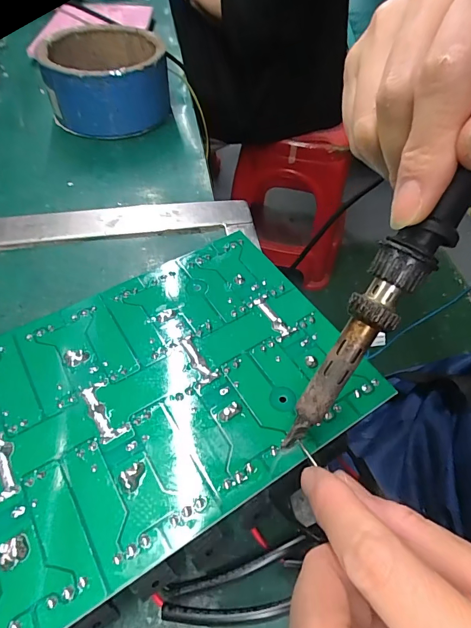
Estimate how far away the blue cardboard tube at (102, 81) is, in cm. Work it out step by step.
Edge pixels: (42, 80), (168, 80)
Actual size: about 12.9 cm
Size in pixels = 168 - 42 = 126 px
Focal length: about 390 px
Depth = focal length * actual size / size in pixels = 390 * 12.9 / 126 = 39.9 cm
